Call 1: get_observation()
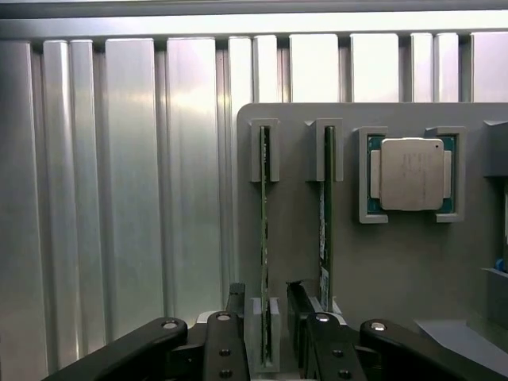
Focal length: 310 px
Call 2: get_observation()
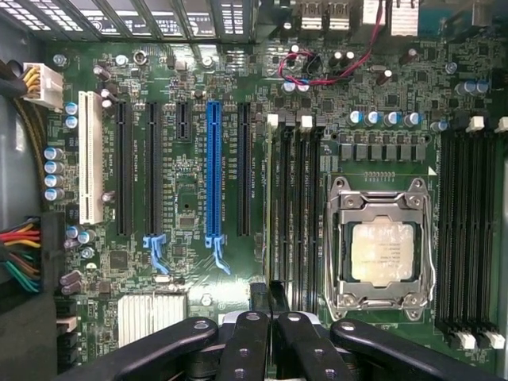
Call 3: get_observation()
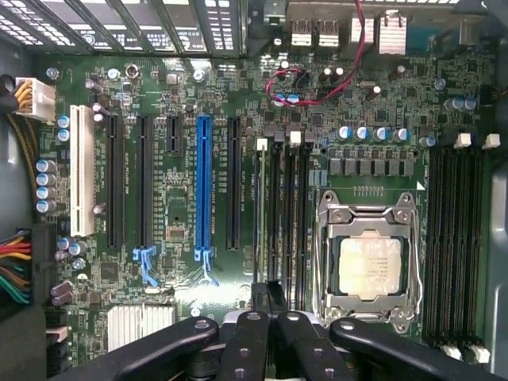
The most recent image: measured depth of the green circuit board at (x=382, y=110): 219 mm
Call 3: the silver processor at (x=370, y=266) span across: 44 mm
